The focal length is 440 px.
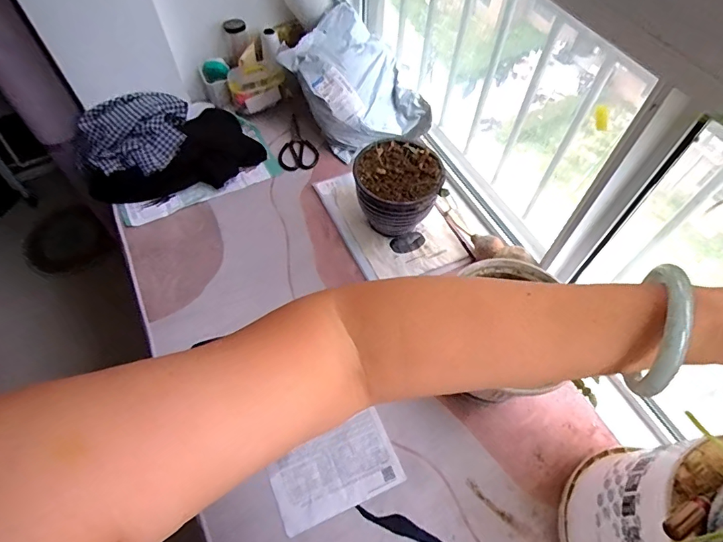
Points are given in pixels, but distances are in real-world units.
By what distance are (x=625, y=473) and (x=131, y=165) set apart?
1.143 metres

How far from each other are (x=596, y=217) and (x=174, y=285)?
32.61 inches

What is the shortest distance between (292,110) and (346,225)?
430 millimetres

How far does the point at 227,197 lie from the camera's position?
1.037m

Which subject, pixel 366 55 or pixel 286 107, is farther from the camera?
pixel 286 107

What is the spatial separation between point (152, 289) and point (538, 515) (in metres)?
0.854

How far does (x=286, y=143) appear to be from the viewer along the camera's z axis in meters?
1.130

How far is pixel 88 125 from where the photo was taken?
3.451ft

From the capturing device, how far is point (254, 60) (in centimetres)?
113.9

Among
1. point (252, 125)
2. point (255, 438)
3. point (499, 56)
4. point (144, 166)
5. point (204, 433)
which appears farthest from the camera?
point (252, 125)

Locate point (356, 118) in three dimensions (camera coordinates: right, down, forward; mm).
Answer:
(-11, -367, 1057)

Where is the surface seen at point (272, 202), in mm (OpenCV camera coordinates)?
(-214, -165, 1053)

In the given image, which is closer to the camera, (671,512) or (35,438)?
(35,438)

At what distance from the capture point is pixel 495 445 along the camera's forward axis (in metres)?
0.768

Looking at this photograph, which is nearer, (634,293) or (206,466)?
(206,466)

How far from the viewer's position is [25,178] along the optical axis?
1761 mm

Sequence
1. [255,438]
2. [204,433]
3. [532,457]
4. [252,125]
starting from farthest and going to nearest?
[252,125], [532,457], [255,438], [204,433]

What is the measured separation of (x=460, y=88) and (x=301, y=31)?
1.441ft

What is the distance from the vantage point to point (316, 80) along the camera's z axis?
40.54 inches

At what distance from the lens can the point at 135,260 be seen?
0.957 metres

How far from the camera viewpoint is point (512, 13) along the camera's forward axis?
83.9cm

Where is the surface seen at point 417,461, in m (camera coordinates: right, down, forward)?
(0.095, 0.322, 0.745)

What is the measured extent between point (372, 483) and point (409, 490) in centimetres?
6.3
